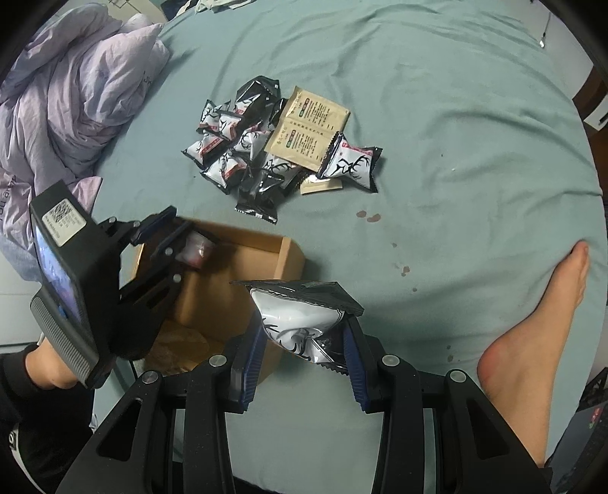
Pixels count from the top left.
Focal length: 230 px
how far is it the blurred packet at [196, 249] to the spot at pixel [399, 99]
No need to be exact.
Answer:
0.30 m.
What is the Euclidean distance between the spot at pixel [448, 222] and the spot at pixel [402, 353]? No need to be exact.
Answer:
0.15 m.
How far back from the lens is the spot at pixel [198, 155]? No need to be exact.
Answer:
0.27 m.
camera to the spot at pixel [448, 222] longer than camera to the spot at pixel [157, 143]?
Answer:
No.
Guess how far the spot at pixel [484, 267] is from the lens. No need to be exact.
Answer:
0.20 m.
